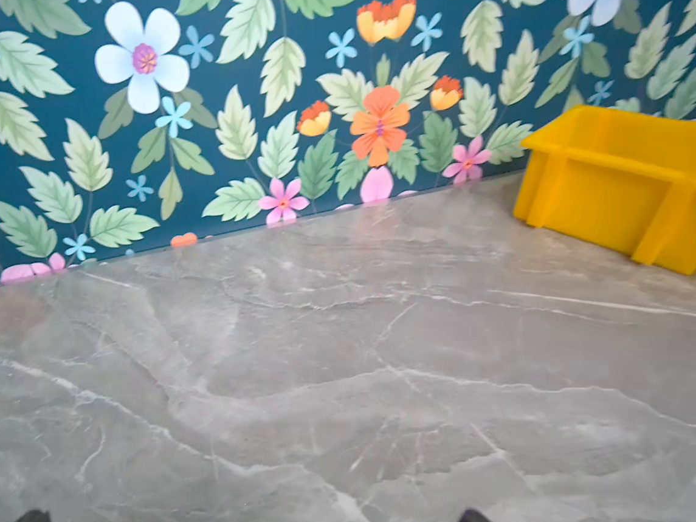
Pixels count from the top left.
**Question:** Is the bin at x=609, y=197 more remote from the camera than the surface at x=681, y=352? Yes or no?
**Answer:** Yes

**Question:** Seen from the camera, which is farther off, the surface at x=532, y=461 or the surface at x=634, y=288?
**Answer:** The surface at x=634, y=288

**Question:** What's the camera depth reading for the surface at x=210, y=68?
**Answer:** ~417 mm

